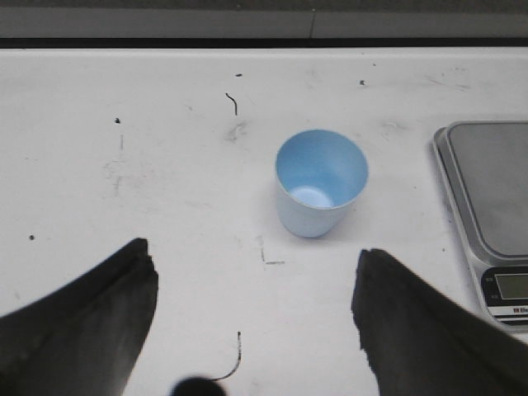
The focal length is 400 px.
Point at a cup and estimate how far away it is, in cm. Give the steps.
Location: (322, 168)
Opposite edges: (321, 129), (321, 234)
Apparent size = 234 − 129 = 105 px
True size ≈ 9.4 cm
Distance from the camera = focal length × true size ÷ apparent size = 400 × 9.4 ÷ 105 = 35.8 cm
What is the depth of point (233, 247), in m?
0.370
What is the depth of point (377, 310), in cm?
9.8
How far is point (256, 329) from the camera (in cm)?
33.4
